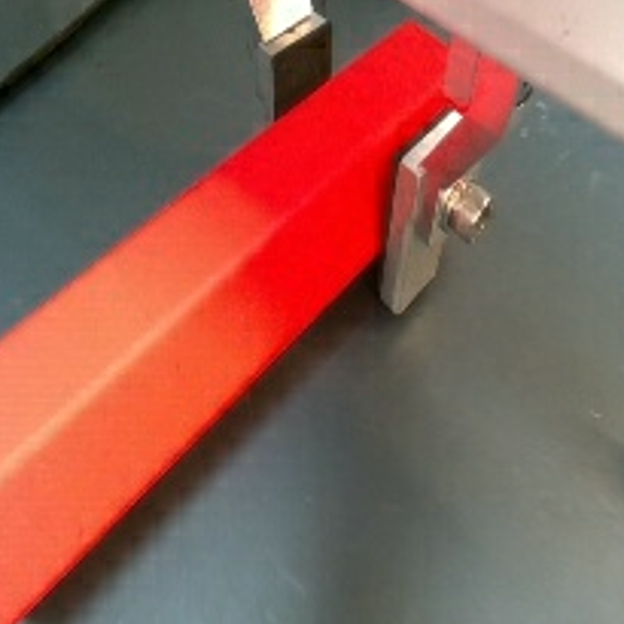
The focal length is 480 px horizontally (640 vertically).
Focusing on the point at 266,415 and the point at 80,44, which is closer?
the point at 266,415

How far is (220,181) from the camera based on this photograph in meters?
0.120

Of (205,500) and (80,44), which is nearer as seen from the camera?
(205,500)

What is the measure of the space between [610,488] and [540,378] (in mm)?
27

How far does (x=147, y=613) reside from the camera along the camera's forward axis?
10.9 cm

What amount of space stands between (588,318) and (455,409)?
5.0 centimetres

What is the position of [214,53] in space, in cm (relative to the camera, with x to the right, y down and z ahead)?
(-4.2, -8.3, 20.5)

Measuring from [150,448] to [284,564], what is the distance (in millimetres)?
38

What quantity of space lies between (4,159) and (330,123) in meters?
0.128

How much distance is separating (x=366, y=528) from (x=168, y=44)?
0.174 meters

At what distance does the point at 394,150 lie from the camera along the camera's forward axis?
0.132 m

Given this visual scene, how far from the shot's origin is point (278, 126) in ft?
0.428

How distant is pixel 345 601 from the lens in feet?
0.360

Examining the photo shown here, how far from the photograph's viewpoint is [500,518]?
0.117m

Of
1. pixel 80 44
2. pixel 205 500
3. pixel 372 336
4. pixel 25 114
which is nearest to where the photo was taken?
pixel 205 500

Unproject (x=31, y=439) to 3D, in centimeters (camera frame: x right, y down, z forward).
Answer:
(-5.3, 1.8, 9.0)

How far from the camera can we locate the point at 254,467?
12.4 cm

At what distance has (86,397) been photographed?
9.5 cm

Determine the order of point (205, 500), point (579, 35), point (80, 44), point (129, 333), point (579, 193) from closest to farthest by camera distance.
point (579, 35) → point (129, 333) → point (205, 500) → point (579, 193) → point (80, 44)

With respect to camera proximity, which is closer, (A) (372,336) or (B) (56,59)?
(A) (372,336)

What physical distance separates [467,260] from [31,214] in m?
0.148

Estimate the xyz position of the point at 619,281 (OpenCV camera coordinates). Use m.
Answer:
(0.098, -0.007, 0.149)

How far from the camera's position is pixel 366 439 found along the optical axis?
0.127 m
